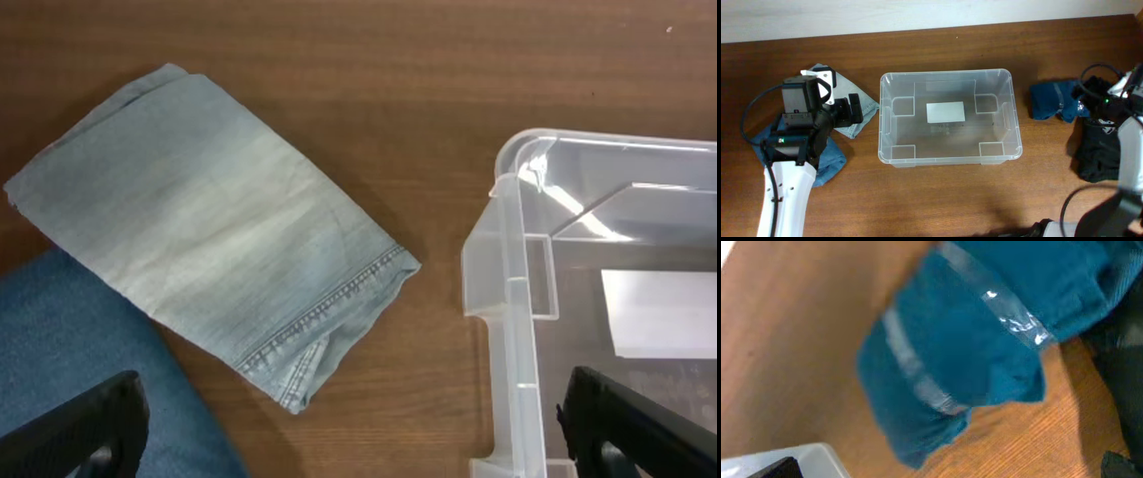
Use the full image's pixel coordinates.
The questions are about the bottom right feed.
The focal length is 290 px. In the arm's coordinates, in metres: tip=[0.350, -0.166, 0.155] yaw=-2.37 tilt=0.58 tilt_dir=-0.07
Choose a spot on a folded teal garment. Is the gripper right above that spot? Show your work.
Folded teal garment: pixel (983, 340)
Spot straight below the gripper: (1020, 407)
Gap right in the picture ≈ -0.013 m
Gap up in the picture ≈ 0.051 m
Picture right, in the arm's axes = (cos(yaw), sin(yaw)) = (cos(-2.37), sin(-2.37)) = (-0.717, -0.697)
Picture up, in the arm's axes = (-sin(yaw), cos(yaw)) = (0.697, -0.717)
Move = gap right * picture right + gap up * picture up = -0.013 * (-0.717, -0.697) + 0.051 * (0.697, -0.717) = (0.045, -0.028) m
Goal = tip + move = (0.350, -0.166) + (0.045, -0.028) = (0.395, -0.194) m
Distance to move = sqrt(0.045^2 + (-0.028)^2) = 0.053 m
Lined up (within 0.02 m)? 0.053 >= 0.02, so no
